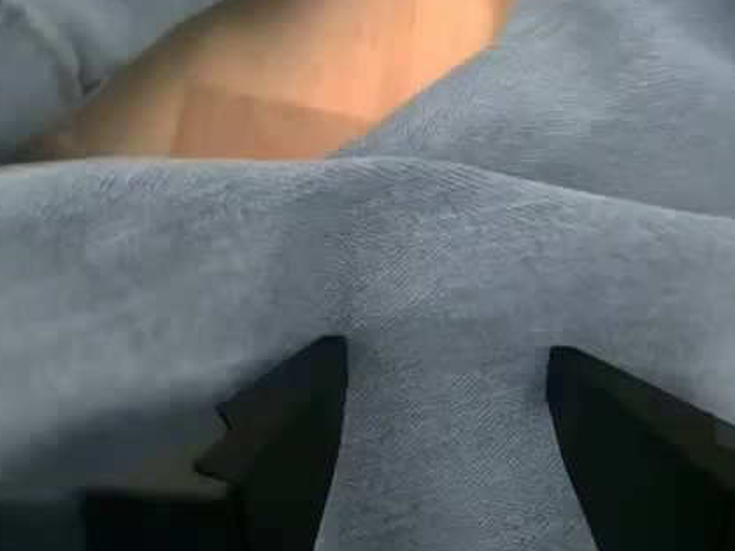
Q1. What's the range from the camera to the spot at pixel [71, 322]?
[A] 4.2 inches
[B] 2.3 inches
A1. A

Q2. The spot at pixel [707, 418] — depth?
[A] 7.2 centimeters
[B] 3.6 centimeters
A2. A

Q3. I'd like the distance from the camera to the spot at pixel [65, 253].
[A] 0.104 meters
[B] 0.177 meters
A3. A

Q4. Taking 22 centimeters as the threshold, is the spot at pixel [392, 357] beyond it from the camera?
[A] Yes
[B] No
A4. B

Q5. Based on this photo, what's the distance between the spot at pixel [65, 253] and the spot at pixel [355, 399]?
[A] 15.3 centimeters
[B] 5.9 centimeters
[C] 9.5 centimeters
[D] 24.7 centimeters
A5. B

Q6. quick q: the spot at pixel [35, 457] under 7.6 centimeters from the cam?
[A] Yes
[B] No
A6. B

